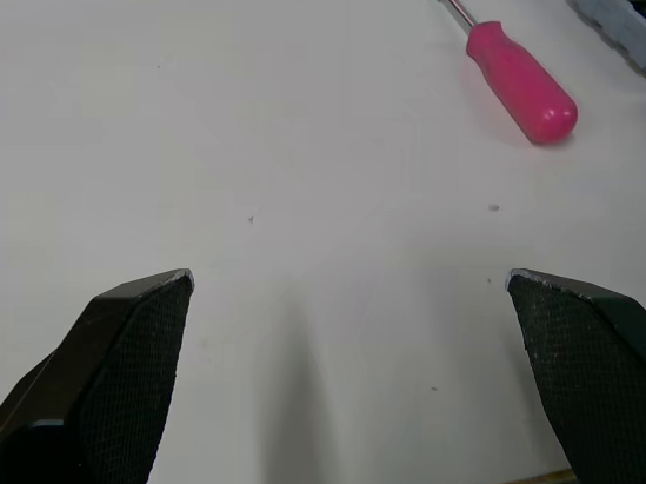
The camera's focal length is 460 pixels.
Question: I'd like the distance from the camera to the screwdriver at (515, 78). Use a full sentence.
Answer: The range from the camera to the screwdriver at (515, 78) is 23.3 centimeters.

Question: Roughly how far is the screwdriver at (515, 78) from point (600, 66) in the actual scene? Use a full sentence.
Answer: The segment joining the screwdriver at (515, 78) and point (600, 66) has a length of 6.7 centimeters.

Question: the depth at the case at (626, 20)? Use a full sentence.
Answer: The distance between the lens and the case at (626, 20) is 26.0 centimeters.

